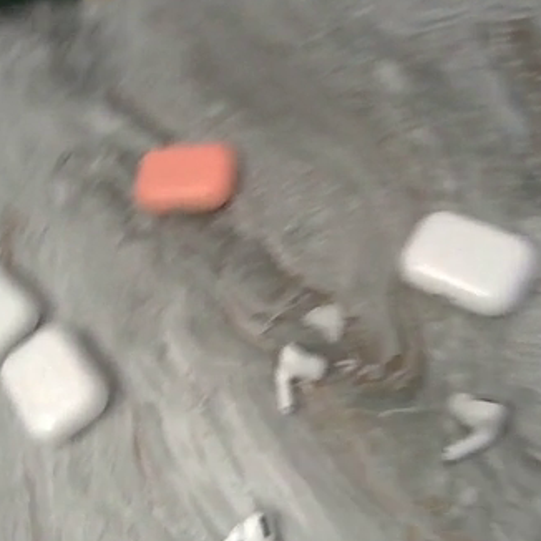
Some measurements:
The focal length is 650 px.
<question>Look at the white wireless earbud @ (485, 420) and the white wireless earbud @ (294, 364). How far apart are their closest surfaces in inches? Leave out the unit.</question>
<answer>2.2</answer>
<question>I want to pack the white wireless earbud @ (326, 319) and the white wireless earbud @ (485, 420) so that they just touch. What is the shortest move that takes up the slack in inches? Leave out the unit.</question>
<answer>2.4</answer>
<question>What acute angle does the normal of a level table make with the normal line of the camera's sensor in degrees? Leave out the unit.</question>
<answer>35</answer>
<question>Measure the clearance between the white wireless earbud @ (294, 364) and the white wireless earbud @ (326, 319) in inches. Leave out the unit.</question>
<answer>0.6</answer>
